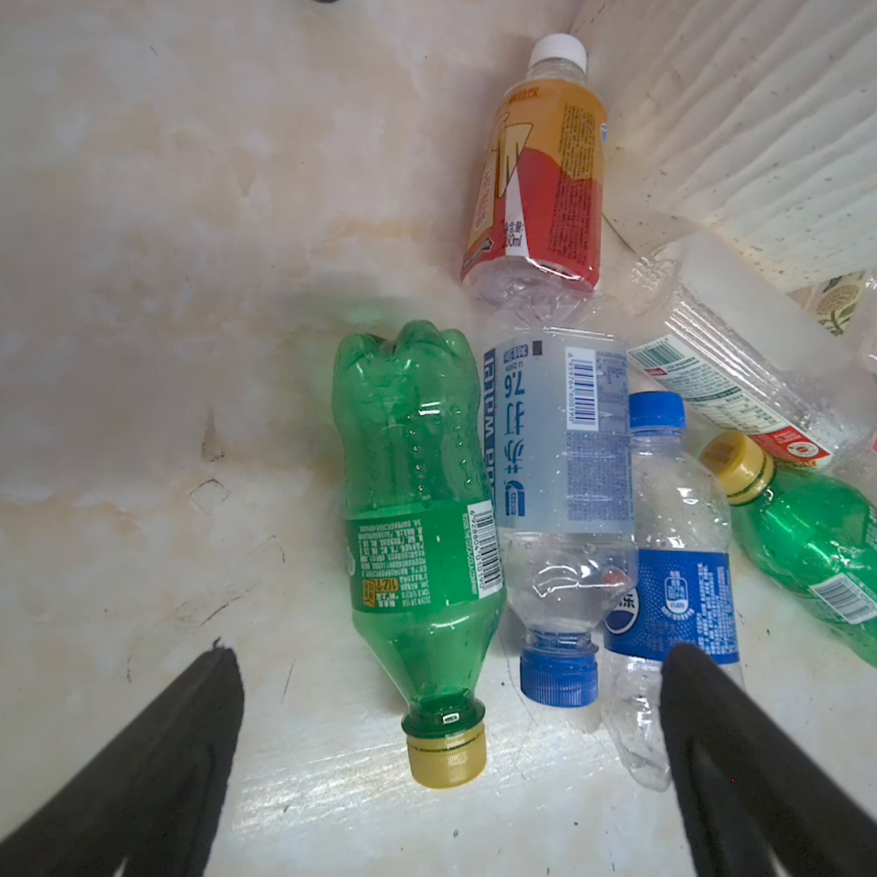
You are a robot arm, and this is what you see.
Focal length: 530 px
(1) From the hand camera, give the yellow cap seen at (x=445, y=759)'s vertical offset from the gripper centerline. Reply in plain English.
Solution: About 10.9 centimetres down.
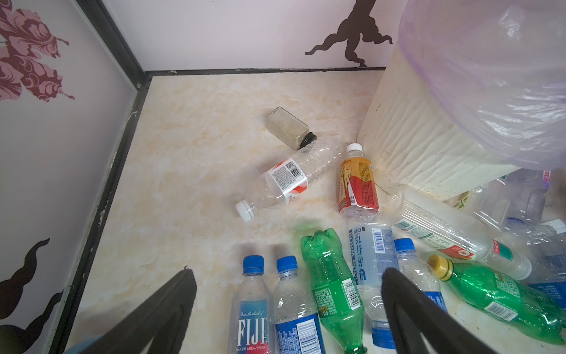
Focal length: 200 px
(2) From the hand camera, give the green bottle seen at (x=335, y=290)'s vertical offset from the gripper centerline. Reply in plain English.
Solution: About 15.3 centimetres down.
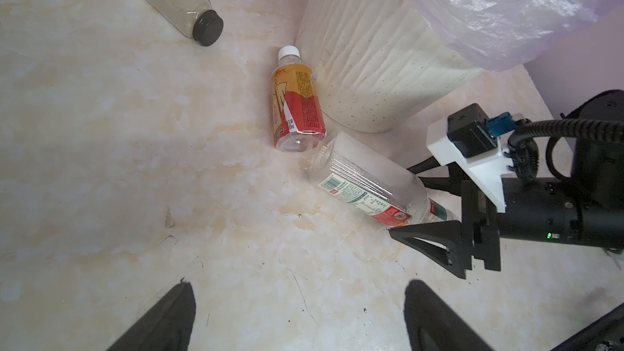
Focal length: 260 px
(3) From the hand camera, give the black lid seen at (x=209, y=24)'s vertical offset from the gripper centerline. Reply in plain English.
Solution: About 7.5 centimetres up.
